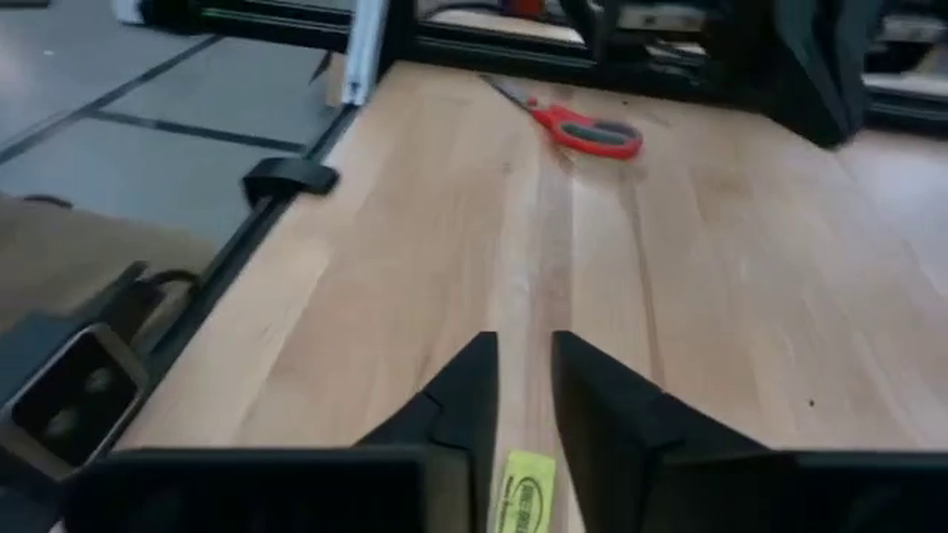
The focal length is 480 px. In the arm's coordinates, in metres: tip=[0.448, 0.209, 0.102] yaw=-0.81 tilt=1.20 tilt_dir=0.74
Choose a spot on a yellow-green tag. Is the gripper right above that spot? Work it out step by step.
Yellow-green tag: pixel (522, 496)
Spot straight below the gripper: (487, 530)
Gap right in the picture ≈ 0.014 m
Gap up in the picture ≈ 0.013 m
Picture right, in the arm's axes = (cos(yaw), sin(yaw)) = (cos(-0.81), sin(-0.81)) = (0.689, -0.724)
Picture up, in the arm's axes = (-sin(yaw), cos(yaw)) = (0.724, 0.689)
Move = gap right × picture right + gap up × picture up = 0.014 × (0.689, -0.724) + 0.013 × (0.724, 0.689) = (0.019, -0.001) m
Goal = tip + move = (0.448, 0.209) + (0.019, -0.001) = (0.467, 0.208) m
Distance to move = √(0.019² + (-0.001)²) = 0.019 m
Lined up (within 0.02 m)? 0.019 < 0.02, so yes
